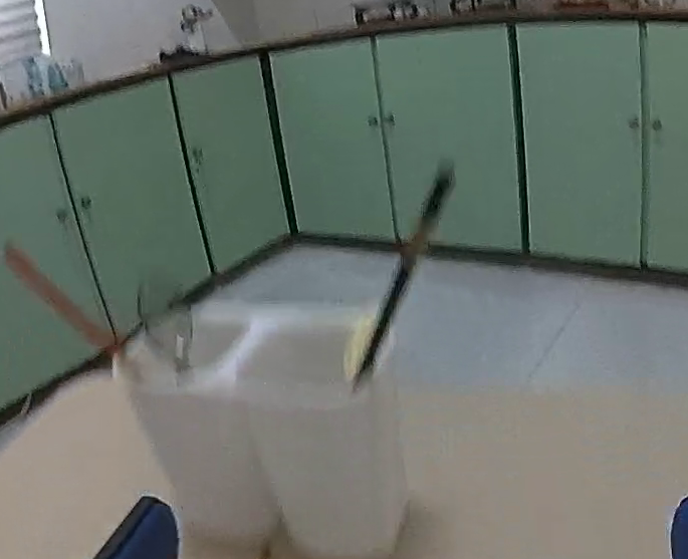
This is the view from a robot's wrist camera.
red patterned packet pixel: red patterned packet not found
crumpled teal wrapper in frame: nope
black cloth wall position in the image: can't see any black cloth wall
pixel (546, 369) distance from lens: 133 cm
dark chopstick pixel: (391, 301)
